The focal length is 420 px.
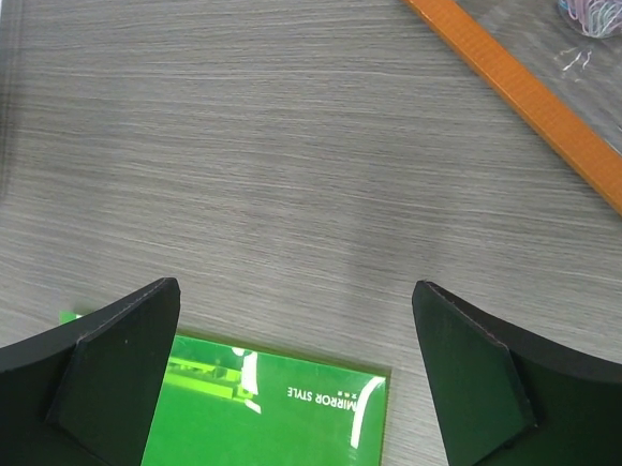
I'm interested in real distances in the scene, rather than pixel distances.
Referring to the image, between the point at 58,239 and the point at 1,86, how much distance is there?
209 mm

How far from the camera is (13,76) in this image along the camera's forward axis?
0.469 m

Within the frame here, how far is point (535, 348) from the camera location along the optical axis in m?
0.086

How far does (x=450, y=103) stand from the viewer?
30.3 centimetres

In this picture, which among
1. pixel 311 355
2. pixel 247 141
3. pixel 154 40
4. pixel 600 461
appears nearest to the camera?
pixel 600 461

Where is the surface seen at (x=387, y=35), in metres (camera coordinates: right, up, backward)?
(0.059, 0.151, -0.323)

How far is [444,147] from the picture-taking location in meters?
0.302

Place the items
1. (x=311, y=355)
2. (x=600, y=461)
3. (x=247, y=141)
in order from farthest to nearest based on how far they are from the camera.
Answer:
(x=247, y=141)
(x=311, y=355)
(x=600, y=461)

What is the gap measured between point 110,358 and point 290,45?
0.318m

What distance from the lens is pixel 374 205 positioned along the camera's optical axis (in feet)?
1.036

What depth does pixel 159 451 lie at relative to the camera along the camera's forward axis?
0.356 meters

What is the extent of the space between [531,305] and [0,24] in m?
0.624

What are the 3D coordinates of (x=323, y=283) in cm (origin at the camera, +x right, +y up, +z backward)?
(0.9, -3.9, -32.4)

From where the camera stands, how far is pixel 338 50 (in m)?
0.336

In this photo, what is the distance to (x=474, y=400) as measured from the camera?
98 millimetres

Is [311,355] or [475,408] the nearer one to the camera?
[475,408]

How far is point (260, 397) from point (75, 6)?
44.6 cm

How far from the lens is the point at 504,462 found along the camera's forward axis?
0.084 metres

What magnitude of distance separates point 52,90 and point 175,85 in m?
0.165

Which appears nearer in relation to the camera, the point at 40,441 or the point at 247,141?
the point at 40,441

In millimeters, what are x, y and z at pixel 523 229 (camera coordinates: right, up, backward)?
(141, 2, -280)

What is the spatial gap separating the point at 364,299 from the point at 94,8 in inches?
16.11

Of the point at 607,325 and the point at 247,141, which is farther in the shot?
the point at 247,141
